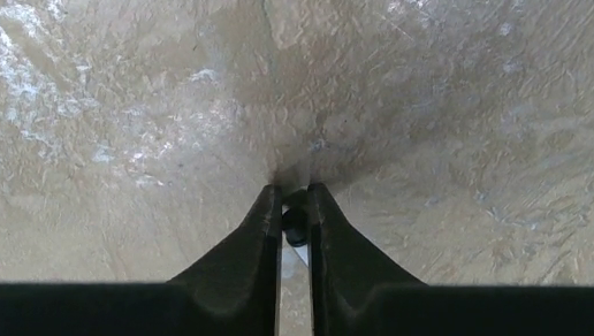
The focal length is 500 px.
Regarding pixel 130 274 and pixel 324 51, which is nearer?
pixel 324 51

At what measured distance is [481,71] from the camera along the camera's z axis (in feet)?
0.410

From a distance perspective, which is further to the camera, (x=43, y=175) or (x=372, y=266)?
(x=43, y=175)

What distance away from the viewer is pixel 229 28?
0.118 meters

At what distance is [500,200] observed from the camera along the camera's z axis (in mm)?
153

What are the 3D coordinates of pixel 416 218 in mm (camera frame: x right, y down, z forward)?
(38, 16, 158)

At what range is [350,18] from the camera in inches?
4.59

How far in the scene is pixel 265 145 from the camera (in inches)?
5.53

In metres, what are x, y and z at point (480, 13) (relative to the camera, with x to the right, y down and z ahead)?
(0.043, -0.036, 0.115)

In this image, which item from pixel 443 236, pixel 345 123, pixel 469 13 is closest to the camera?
pixel 469 13

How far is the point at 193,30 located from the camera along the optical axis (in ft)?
0.390

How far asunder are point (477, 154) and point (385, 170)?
0.086 feet

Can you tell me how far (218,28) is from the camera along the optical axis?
118 millimetres

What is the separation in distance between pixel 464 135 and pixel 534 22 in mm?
35

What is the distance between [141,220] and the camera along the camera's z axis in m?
0.160

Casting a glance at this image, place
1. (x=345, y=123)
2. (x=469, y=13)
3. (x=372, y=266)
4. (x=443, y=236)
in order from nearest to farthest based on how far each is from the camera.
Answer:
(x=372, y=266)
(x=469, y=13)
(x=345, y=123)
(x=443, y=236)

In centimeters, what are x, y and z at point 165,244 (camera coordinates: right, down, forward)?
(-4.3, 2.5, 16.7)

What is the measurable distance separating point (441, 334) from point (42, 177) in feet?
0.473

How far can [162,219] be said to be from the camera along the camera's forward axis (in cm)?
15.9

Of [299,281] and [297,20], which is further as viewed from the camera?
[299,281]

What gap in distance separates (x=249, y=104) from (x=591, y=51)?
87 mm

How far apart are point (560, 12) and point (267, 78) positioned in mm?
72
